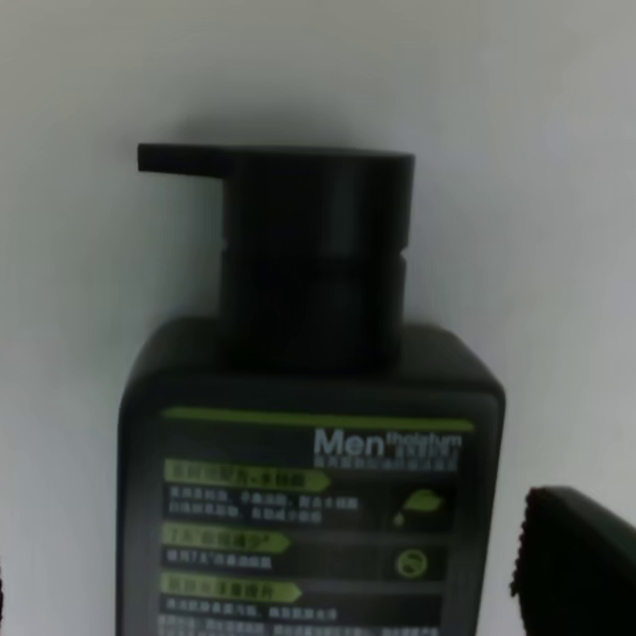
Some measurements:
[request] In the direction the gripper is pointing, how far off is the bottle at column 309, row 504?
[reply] Estimated 0.4 in.
